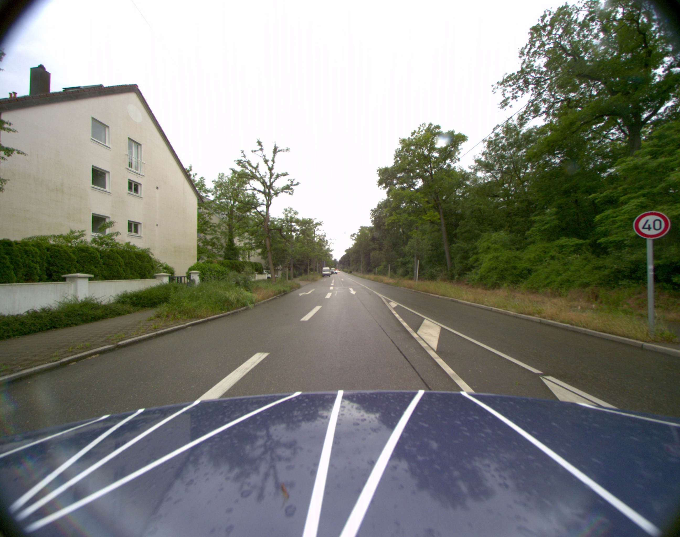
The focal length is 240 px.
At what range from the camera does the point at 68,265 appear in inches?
314

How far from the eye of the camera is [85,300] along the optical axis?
8014mm

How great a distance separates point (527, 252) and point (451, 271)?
11023 mm

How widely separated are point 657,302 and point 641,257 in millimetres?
1744

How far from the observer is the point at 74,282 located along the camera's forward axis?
773 centimetres

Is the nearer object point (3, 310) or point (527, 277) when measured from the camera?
point (3, 310)

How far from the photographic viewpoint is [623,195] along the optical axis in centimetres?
1055

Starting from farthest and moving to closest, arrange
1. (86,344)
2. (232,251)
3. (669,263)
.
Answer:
(232,251) > (669,263) > (86,344)

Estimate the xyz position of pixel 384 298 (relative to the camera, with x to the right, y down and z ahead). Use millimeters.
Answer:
(2488, 1569, 13777)

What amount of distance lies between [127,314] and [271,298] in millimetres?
6012

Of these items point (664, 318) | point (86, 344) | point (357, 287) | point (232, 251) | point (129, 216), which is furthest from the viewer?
point (232, 251)

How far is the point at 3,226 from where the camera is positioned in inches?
392

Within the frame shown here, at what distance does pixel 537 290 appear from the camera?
47.2 ft

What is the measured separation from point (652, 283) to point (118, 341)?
62.8ft

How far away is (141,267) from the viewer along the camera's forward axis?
10693 millimetres

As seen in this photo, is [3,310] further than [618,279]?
No

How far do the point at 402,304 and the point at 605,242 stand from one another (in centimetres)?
998

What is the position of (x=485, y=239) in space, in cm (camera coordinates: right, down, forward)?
(1241, -273, 2053)

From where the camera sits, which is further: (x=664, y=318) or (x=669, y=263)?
(x=669, y=263)

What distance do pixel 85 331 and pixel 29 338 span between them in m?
0.94

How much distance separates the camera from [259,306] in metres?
11.3

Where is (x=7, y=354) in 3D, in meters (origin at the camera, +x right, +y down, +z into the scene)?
(-6.82, 1.69, 4.87)

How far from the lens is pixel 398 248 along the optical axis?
52.9 meters
